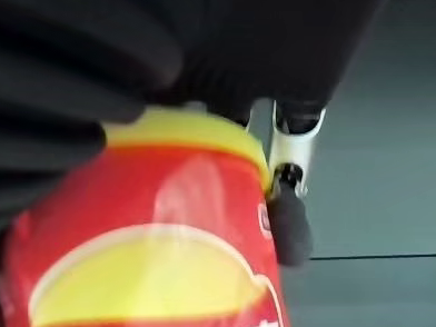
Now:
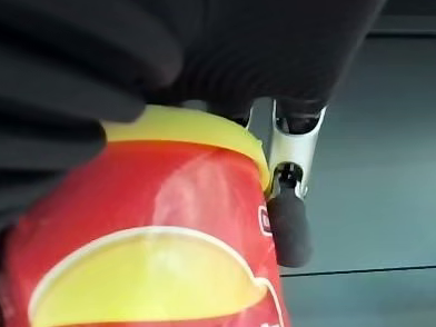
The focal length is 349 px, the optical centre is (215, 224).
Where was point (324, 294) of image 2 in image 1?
[398, 285]
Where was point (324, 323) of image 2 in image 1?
[397, 315]
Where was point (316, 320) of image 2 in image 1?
[388, 312]
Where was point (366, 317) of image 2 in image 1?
out of view
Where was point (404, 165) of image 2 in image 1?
out of view
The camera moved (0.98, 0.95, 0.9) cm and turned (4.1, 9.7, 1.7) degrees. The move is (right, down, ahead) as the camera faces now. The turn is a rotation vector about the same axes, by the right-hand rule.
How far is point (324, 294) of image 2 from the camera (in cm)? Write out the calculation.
In image 1: (398, 285)
Lens distortion: small
Corrected for the turn = (398, 285) rotated by (-4.1, -9.7, -1.7) degrees = (332, 302)
Parallax in x = 332 - 324 = 8 px, too small to triangulate
Depth by eye ~ 31.4 cm
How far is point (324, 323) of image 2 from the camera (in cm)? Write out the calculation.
In image 1: (397, 315)
Lens distortion: small
Corrected for the turn = (397, 315) rotated by (-4.1, -9.7, -1.7) degrees = (333, 330)
Parallax in x = 333 - 324 = 9 px, too small to triangulate
Depth by eye ~ 30.8 cm
